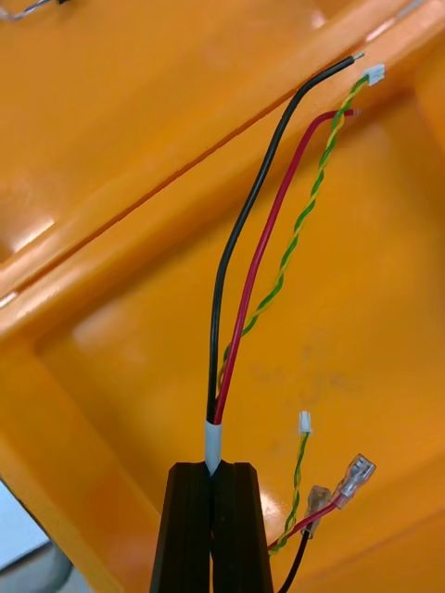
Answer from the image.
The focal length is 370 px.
### Tell me how far into the scene the point at [79, 485] sits, measured from the camera. Measure in cm. A rough figure will do.
23 cm

### Find the distance between the point at [159, 204] and the camera. Measure in cm. A rough figure will do.
18 cm

### Length of the straight line joining the point at [79, 485] and the point at [159, 204]? Measure in cm. A rough figure will do.
18 cm

### What's the camera's distance to the point at [176, 170]? Measure in cm. A rough figure will do.
17 cm

### Work out how far the point at [390, 497] is from the camera's viewpoint. Measure in cm. A rough figure will do.
26 cm

### How much extra depth does the point at [371, 177] have over the point at [147, 212]? Measure in cm. A rough figure will do.
5 cm

### Depth estimate for the point at [251, 461], please. Measure in cm. A rough figure will do.
26 cm

